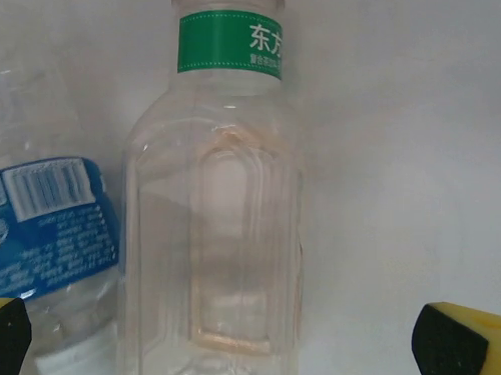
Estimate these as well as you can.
Where in the image do you see the green-banded bottle, and how far from the camera (in inches)? 212,237, 5 in
right shift needed to reach the blue-labelled bottle near 27,229? no
